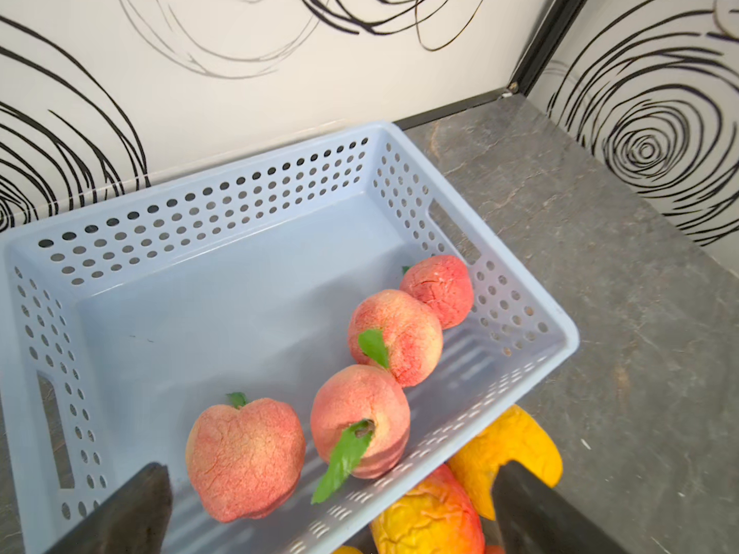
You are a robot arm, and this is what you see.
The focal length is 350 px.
how much further forward from the fingertips to the pink peach at [246, 456]
Measure in centimeters. Just the number.
7.6

Tell me the gap between the fingertips and the basket at [181, 188]. Measure in centimeters. Just the number.
24.5

Exercise: find the lateral displacement from the fingertips to the pink peach at [246, 456]. Measure in centimeters. Just the number. Count right as positive.
-4.9

